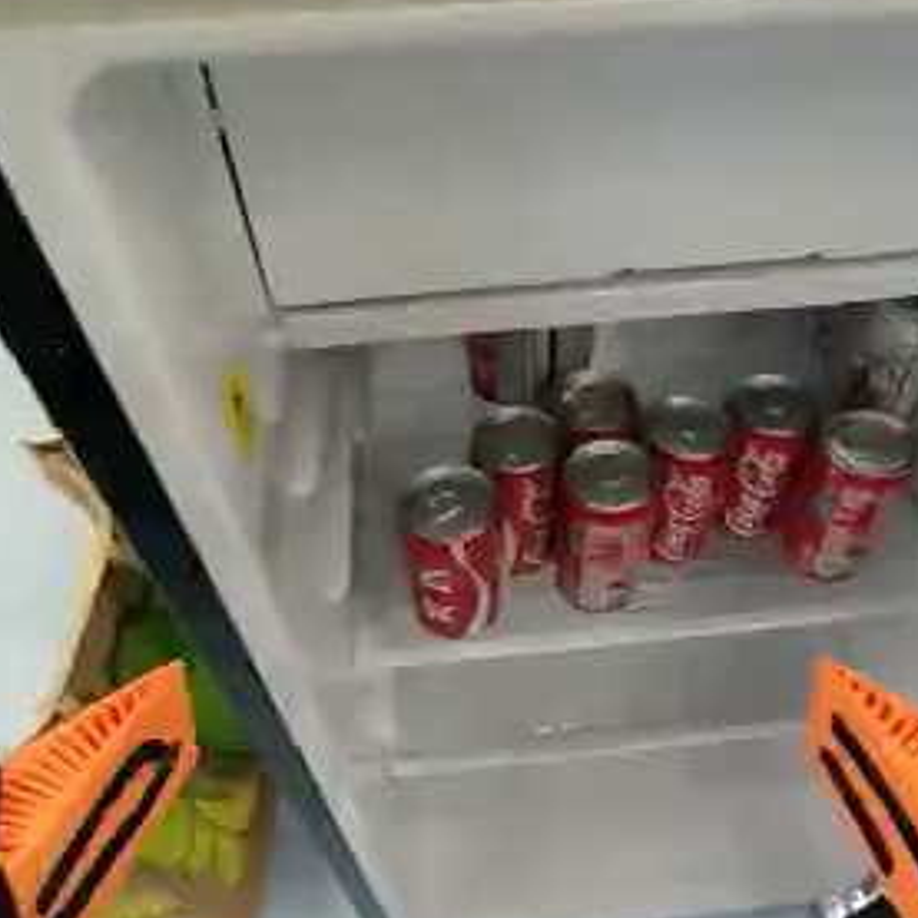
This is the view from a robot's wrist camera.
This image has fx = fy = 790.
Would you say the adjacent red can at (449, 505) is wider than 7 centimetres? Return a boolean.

false

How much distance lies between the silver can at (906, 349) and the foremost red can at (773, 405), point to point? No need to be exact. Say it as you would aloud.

eight centimetres

